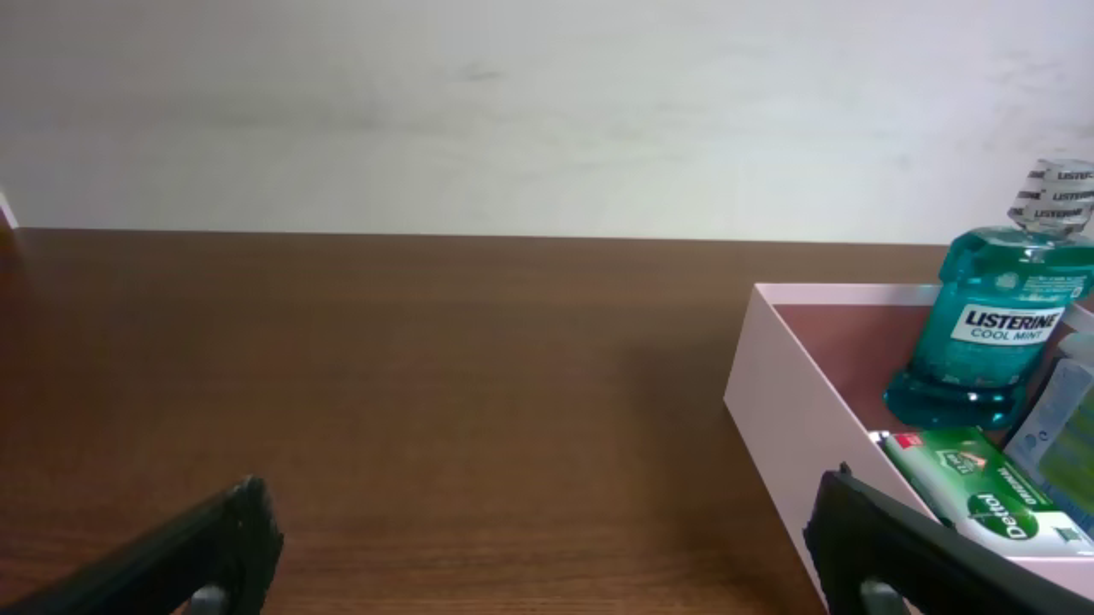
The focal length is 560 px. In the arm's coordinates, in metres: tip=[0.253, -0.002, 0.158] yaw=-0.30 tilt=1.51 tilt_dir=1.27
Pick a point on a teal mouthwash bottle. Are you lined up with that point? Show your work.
Teal mouthwash bottle: at (1016, 272)
Spot straight below the gripper: below the picture
Gap right in the picture ≈ 0.262 m
Gap up in the picture ≈ 0.209 m
Picture right, in the arm's axes = (cos(yaw), sin(yaw)) = (cos(-0.30), sin(-0.30)) = (0.955, -0.296)
Picture up, in the arm's axes = (-sin(yaw), cos(yaw)) = (0.296, 0.955)
Move = gap right × picture right + gap up × picture up = 0.262 × (0.955, -0.296) + 0.209 × (0.296, 0.955) = (0.312, 0.122) m
Goal = tip + move = (0.253, -0.002) + (0.312, 0.122) = (0.565, 0.120) m
Distance to move = √(0.312² + 0.122²) = 0.335 m
Lined up (within 0.02 m)? 0.335 ≥ 0.02, so no
